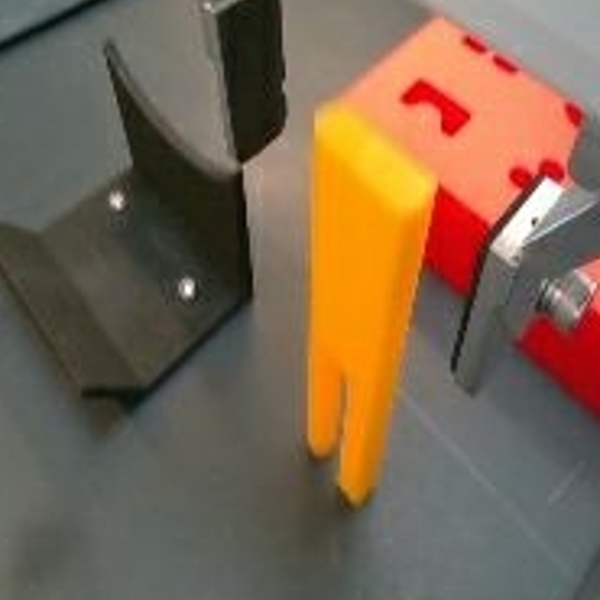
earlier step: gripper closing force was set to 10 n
checking depth order, pixel (306, 361) or the point seen at (371, 254) nearer the camera? The point seen at (371, 254)
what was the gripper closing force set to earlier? 10 n
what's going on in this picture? a two-pronged orange piece stands upright between gripper jaws, with a black bracket and a red block nearby on a grey surface.
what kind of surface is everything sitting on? a smooth dark grey surface
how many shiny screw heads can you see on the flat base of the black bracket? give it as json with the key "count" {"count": 2}
camera distance: the point seen at (488, 147) less than pixel (400, 53)? True or false? True
